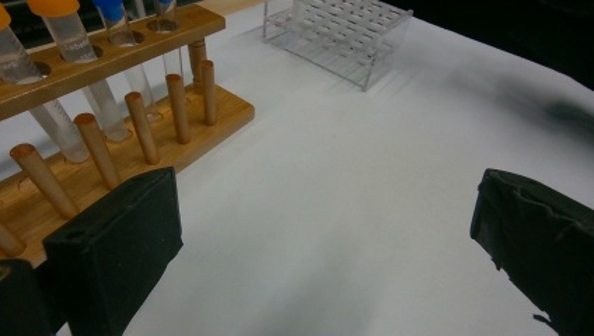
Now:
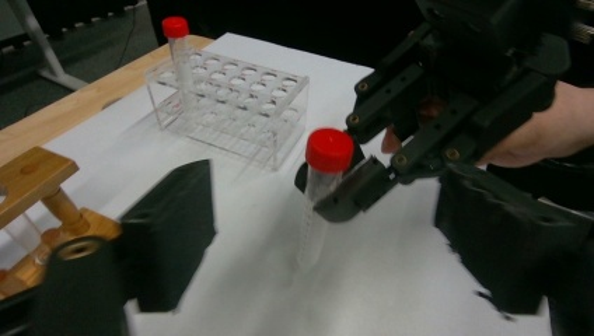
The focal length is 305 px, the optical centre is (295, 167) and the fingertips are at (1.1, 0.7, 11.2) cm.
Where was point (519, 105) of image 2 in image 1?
out of view
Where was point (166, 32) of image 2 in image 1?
out of view
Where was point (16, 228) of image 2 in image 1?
[171, 59]
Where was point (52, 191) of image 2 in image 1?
[200, 40]
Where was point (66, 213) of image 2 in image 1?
[200, 68]
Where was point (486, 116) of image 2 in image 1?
out of view
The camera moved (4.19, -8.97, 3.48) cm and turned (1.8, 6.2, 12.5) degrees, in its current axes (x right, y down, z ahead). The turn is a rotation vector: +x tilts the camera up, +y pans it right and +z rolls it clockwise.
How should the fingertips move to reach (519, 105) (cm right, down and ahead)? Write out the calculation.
In image 1: out of view, so can't triangulate
Depth ≈ 13.3 cm
Right of the camera ≈ 9.9 cm
Down from the camera ≈ -2.8 cm
From the fingertips = (right, down, depth) − fingertips = (9.9, -2.8, 13.3) − (1.1, 0.7, 11.2) = (8.8, -3.5, 2.1) cm
If I closed now, would that point be between the fingertips? no
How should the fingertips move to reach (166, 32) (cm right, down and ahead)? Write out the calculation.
In image 1: out of view, so can't triangulate
Depth ≈ 26.9 cm
Right of the camera ≈ -11.6 cm
Down from the camera ≈ -12.0 cm
From the fingertips = (right, down, depth) − fingertips = (-11.6, -12.0, 26.9) − (1.1, 0.7, 11.2) = (-12.7, -12.7, 15.7) cm
If I closed now, would that point be between the fingertips? no
